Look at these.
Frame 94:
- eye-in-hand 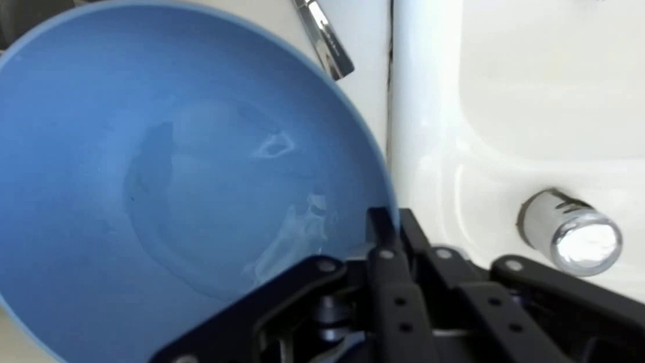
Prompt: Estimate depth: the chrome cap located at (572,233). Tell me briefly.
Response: Estimated at 25.1cm.

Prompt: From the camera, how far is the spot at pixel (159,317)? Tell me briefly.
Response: About 19.5cm.

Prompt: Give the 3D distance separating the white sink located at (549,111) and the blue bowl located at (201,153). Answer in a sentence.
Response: It's about 39.3cm.

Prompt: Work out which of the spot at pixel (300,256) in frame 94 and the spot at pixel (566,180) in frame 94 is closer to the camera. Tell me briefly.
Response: The spot at pixel (300,256) in frame 94.

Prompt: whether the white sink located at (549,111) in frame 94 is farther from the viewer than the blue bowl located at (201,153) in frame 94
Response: yes

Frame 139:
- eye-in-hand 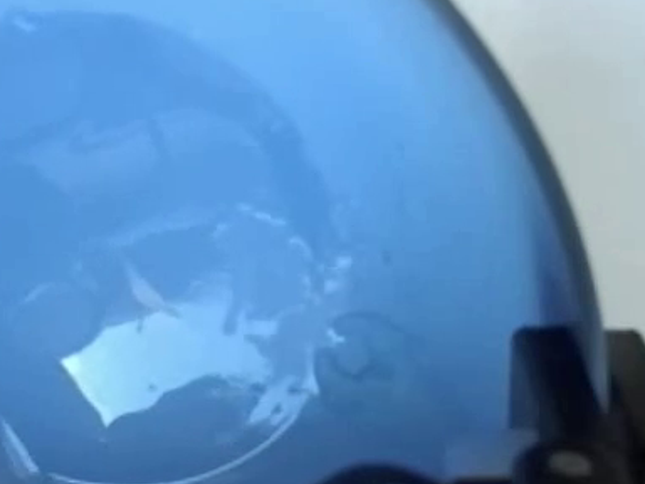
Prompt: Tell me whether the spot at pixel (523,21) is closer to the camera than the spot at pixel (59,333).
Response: no

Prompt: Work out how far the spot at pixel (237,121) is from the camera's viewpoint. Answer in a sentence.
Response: It's about 19.7cm away.

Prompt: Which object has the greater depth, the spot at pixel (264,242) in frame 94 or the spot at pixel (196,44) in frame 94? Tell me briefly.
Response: Probably the spot at pixel (264,242) in frame 94.

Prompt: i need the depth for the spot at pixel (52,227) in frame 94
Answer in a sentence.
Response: I'd say 18.0cm.

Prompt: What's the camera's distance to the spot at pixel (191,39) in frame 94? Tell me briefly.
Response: Roughly 15.2cm.

